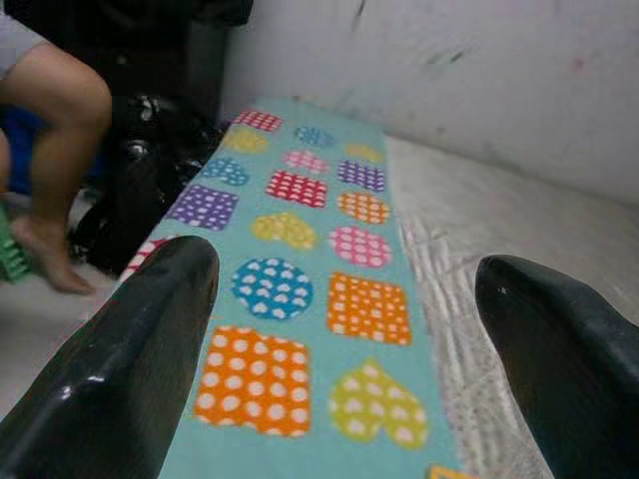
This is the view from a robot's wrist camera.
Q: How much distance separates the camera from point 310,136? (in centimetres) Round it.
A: roughly 111cm
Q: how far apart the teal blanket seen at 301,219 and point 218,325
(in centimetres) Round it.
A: roughly 31cm
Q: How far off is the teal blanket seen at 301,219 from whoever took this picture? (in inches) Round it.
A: roughly 30in
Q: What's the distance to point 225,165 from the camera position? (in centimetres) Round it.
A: roughly 85cm
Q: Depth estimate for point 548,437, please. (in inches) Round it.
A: roughly 3in
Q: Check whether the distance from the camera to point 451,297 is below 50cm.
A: nope
